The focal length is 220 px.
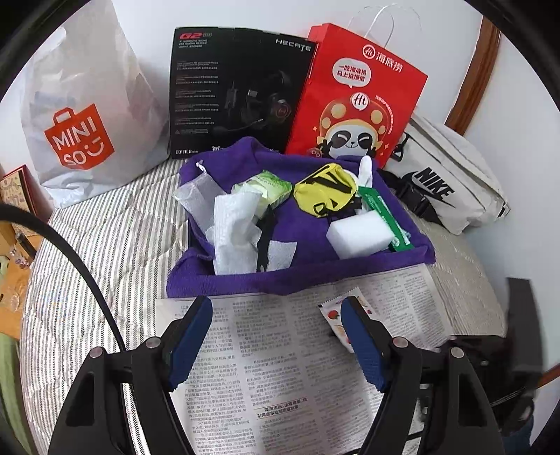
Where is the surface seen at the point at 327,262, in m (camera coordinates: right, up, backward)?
(0.053, -0.021, -0.217)

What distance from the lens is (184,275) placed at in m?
0.178

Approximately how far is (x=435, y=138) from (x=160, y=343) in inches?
20.53

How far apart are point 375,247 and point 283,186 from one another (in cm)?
14.5

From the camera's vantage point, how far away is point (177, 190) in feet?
0.718

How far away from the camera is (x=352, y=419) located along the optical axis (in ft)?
0.490

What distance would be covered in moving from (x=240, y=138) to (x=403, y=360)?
36.7 cm

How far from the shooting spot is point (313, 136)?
344mm

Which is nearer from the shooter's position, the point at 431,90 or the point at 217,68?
the point at 217,68

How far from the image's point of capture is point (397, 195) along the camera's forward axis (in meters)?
0.409

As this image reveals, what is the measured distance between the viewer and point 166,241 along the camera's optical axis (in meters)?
0.235

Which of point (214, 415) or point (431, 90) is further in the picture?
point (431, 90)

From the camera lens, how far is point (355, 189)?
0.310 m

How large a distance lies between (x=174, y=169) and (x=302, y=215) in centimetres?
22.4

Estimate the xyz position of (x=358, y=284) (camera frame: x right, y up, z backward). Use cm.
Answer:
(10.1, -5.2, -24.9)

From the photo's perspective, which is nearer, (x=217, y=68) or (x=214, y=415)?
(x=214, y=415)

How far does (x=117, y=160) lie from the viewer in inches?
8.92
